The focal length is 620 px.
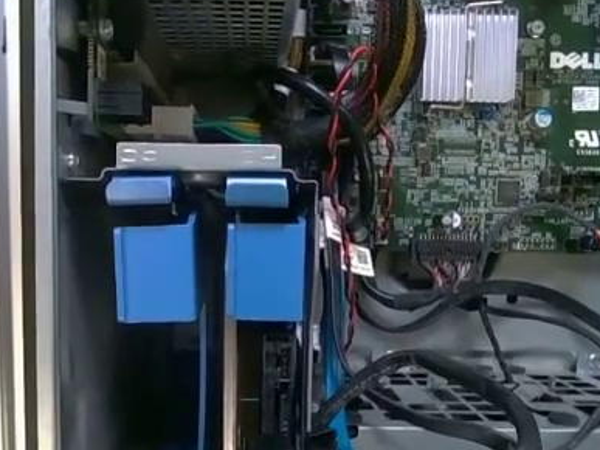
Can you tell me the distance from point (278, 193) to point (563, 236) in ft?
0.668

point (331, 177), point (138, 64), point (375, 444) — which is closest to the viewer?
point (138, 64)

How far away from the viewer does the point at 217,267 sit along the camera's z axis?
173 millimetres

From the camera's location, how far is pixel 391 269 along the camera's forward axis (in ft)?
1.023

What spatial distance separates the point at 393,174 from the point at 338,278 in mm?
83

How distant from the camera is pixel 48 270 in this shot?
14.9cm

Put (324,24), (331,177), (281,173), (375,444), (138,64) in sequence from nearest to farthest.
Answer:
1. (281,173)
2. (138,64)
3. (375,444)
4. (331,177)
5. (324,24)

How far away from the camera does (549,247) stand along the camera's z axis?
313mm

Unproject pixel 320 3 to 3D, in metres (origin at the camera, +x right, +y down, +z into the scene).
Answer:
(0.009, -0.103, 0.298)

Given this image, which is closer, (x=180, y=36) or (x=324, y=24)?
(x=180, y=36)

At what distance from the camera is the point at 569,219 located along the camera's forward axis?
0.314 m

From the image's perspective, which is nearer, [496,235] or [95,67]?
[95,67]

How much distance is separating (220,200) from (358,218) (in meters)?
0.094

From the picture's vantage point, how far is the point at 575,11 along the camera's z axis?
1.030 feet

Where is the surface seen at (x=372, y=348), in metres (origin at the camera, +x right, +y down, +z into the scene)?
(0.036, 0.062, 0.308)

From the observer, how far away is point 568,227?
0.314 meters

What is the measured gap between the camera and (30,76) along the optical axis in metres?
0.148

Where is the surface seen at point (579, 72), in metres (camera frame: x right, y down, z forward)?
(0.133, -0.073, 0.314)

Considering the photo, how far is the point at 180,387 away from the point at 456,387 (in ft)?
0.429

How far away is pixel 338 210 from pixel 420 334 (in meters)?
0.100

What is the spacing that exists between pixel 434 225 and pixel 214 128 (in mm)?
131

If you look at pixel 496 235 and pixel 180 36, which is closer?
pixel 180 36

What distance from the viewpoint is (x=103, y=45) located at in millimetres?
182
